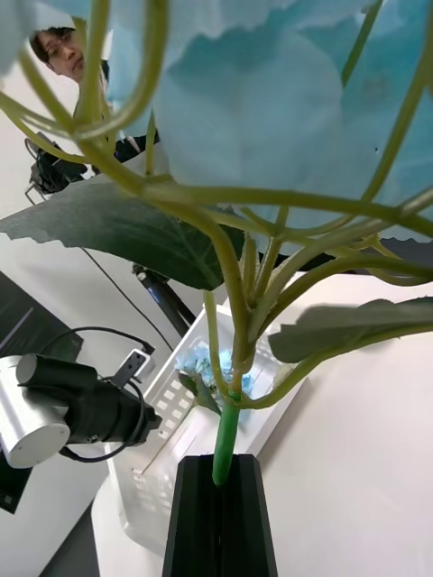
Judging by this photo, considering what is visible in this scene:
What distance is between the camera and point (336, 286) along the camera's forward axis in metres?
0.657

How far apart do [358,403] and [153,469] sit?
1.465ft

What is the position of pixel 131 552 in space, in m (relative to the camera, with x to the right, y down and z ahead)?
(-0.147, 0.478, 0.637)

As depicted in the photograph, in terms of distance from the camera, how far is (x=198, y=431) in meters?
0.696

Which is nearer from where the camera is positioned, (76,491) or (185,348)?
(185,348)

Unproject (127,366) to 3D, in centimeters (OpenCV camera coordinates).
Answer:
(-13.1, 11.9, 55.1)

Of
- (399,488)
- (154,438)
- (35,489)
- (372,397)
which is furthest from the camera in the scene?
(35,489)

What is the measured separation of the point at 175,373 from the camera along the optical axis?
749mm

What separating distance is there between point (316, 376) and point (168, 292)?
2.277 feet

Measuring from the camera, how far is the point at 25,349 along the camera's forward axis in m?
1.676

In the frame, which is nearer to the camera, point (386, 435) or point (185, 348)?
point (386, 435)

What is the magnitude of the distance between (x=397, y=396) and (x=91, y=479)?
2382mm

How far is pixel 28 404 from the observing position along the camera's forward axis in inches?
16.06

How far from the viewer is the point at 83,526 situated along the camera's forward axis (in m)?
2.298

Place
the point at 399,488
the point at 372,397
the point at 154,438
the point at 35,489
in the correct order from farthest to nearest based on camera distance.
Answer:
the point at 35,489, the point at 154,438, the point at 372,397, the point at 399,488

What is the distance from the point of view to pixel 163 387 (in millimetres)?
742

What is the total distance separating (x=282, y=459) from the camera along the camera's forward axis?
51.3cm

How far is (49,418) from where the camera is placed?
40.5 centimetres

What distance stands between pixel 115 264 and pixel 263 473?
1734 millimetres

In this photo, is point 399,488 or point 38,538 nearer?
point 399,488

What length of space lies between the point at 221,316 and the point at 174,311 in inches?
19.19

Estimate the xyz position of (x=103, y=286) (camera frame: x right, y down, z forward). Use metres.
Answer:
(-0.631, -0.020, 2.062)

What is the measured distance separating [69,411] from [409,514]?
398 millimetres
